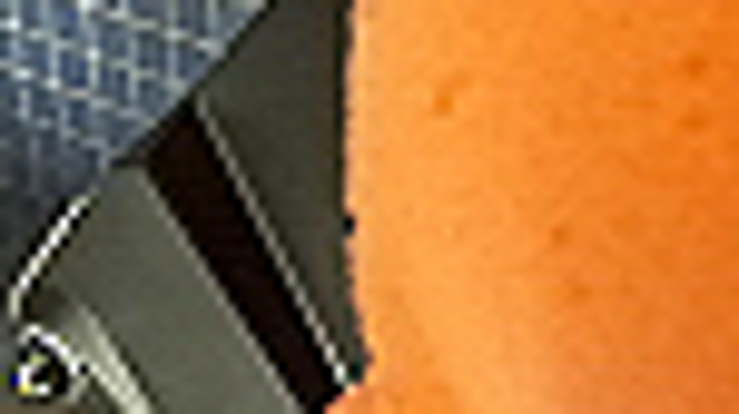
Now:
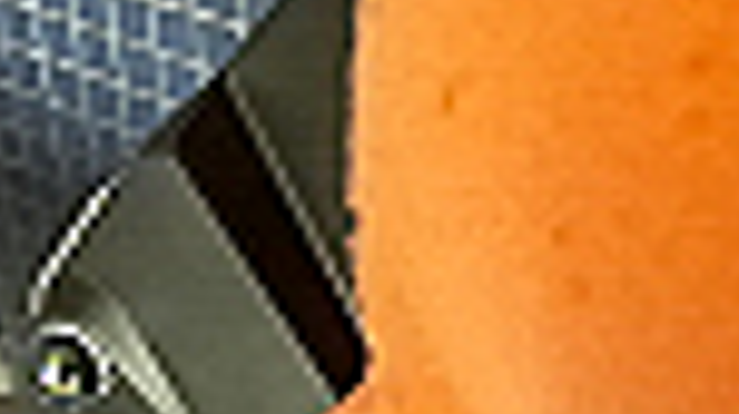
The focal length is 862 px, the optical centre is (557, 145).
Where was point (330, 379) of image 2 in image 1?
[290, 382]
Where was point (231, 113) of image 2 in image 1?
[201, 132]
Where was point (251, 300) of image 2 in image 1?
[213, 306]
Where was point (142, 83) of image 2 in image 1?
[124, 103]
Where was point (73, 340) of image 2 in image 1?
[46, 345]
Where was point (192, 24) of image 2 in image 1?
[169, 44]
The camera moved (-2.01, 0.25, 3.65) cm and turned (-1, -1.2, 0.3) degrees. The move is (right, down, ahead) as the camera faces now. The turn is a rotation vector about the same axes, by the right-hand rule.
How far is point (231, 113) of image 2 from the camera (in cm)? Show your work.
Same point in image 1: (201, 132)
Lens distortion: small
Without the rotation = (201, 132) rotated by (1, 1.2, -0.3) degrees = (222, 119)
Disparity in x = 222 - 231 = -9 px, too small to triangulate
Depth ≈ 44.3 cm
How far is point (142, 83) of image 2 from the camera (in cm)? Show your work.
Same point in image 1: (124, 103)
Lens distortion: small
Without the rotation = (124, 103) rotated by (1, 1.2, -0.3) degrees = (146, 91)
Disparity in y = 91 - 83 = 8 px, too small to triangulate
Depth ≈ 82.5 cm
